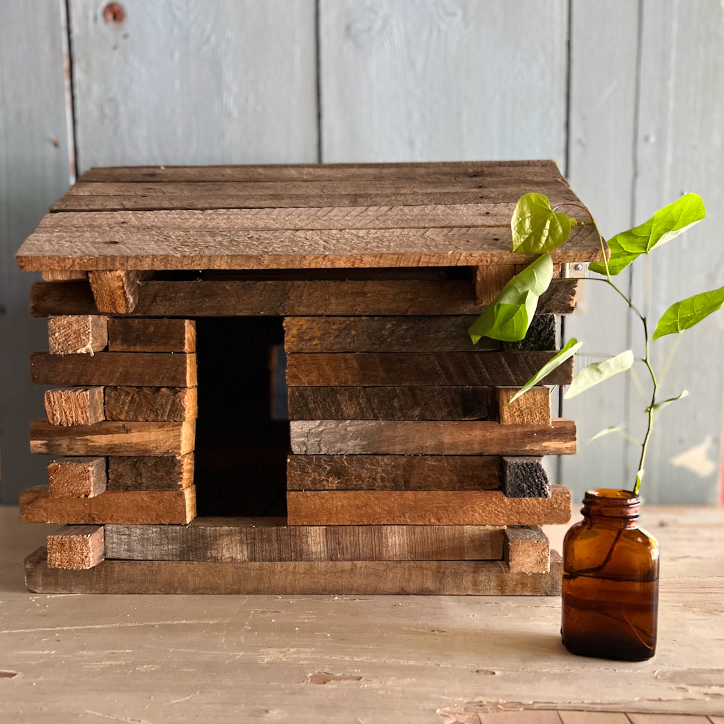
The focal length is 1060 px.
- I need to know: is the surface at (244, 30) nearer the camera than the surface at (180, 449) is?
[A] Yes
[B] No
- [B] No
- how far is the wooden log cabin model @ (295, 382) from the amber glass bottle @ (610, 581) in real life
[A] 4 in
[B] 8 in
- [B] 8 in
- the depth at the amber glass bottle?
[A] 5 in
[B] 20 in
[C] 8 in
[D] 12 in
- [B] 20 in
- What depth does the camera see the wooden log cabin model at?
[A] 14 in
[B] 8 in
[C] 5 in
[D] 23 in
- [D] 23 in
